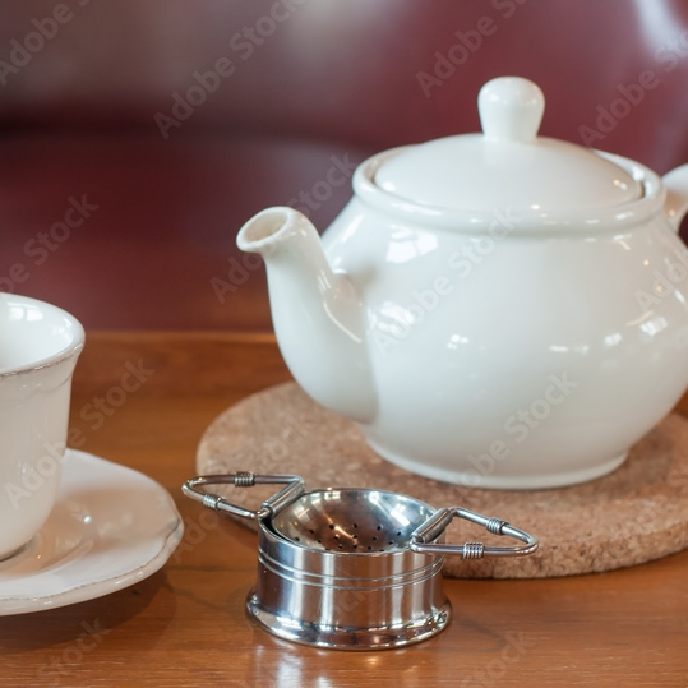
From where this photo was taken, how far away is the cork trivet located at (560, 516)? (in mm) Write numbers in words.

Seven hundred twelve millimetres

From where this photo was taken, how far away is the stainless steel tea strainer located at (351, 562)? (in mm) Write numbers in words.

Six hundred thirty millimetres

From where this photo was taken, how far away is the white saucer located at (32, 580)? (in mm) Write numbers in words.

Six hundred forty-three millimetres

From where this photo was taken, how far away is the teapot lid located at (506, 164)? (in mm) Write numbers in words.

Seven hundred nineteen millimetres

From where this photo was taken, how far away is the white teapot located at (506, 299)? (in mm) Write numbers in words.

Seven hundred one millimetres

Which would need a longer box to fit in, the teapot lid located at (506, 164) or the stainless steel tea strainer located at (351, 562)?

The stainless steel tea strainer

